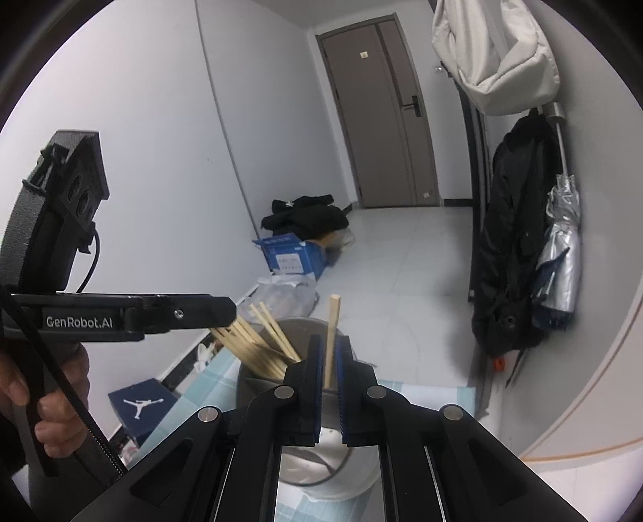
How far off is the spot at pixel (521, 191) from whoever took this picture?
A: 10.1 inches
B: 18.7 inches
A

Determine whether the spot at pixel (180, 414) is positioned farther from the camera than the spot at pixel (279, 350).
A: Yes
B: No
A

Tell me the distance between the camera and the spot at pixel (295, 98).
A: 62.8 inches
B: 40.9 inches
A

